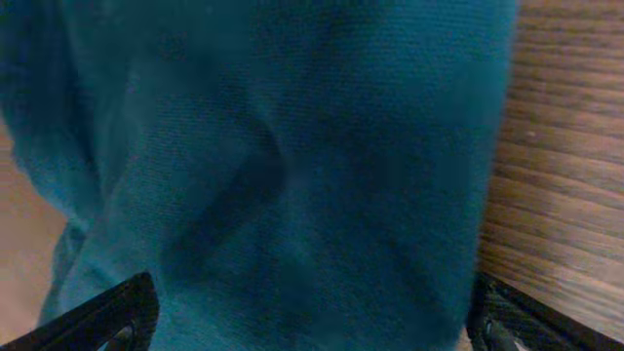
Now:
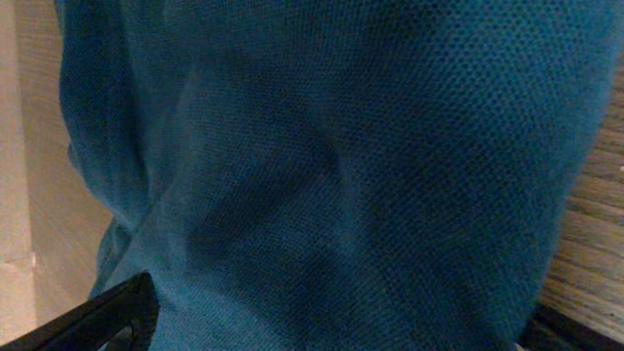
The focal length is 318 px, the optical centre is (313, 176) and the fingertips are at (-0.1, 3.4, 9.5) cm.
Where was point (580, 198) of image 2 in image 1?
[500, 163]
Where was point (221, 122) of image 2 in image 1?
[168, 113]
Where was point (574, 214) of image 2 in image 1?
[497, 179]
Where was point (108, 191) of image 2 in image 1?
[59, 191]
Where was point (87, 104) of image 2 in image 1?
[30, 100]
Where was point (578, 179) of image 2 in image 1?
[496, 146]
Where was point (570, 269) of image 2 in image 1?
[497, 229]
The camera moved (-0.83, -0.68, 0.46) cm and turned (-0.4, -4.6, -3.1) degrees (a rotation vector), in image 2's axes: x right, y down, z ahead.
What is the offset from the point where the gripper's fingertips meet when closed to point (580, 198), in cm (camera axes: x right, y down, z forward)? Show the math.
Match in image 1: (500, 163)
Lens distortion: small
With the camera's turn undone = (500, 163) rotated by (0.4, 4.6, 3.1) degrees = (537, 171)
Parallax in x = 537 - 580 = -43 px
Pixels from centre = 537 - 313 = 224 px
Depth = (focal length × move right - pixels from centre × move ahead) / parallax = (318 × (-0.83) - 224 × 0.46) / (-43) = (-263.94 - 103.04) / (-43) = -366.98 / (-43) = 8.5 cm
Right of the camera = (x - centre x) × depth / focal length = (580 - 313) × 8.5 / 318 = 7.1 cm
Down from the camera = (y - centre y) × depth / focal length = (198 - 176) × 8.5 / 318 = 0.6 cm
Offset = (right, down, depth) - fingertips = (7.1, 0.6, 8.5) - (-0.1, 3.4, 9.5) = (7.2, -2.8, -1.0) cm
Between the fingers? no
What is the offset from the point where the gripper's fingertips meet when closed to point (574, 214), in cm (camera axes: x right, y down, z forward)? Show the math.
Match in image 1: (497, 179)
Lens distortion: small
With the camera's turn undone = (497, 179) rotated by (0.4, 4.6, 3.1) degrees = (532, 188)
Parallax in x = 532 - 574 = -42 px
Pixels from centre = 532 - 313 = 219 px
Depth = (focal length × move right - pixels from centre × move ahead) / parallax = (318 × (-0.83) - 219 × 0.46) / (-42) = (-263.94 - 100.74) / (-42) = -364.68 / (-42) = 8.7 cm
Right of the camera ≈ 7.3 cm
Down from the camera ≈ 1.1 cm
Offset = (right, down, depth) - fingertips = (7.3, 1.1, 8.7) - (-0.1, 3.4, 9.5) = (7.4, -2.3, -0.8) cm
Between the fingers? no
